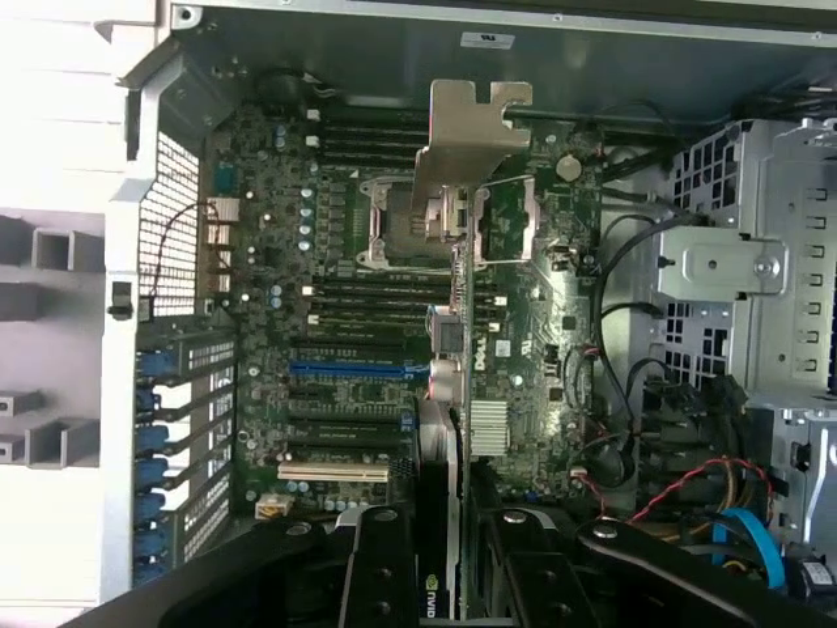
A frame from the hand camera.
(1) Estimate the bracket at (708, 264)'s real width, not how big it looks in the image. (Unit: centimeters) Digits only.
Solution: 4.7
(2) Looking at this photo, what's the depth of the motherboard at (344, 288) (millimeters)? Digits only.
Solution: 405
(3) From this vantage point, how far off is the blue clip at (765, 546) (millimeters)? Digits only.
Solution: 283
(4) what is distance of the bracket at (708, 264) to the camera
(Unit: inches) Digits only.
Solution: 13.2
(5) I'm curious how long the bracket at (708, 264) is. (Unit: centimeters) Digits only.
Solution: 8.4
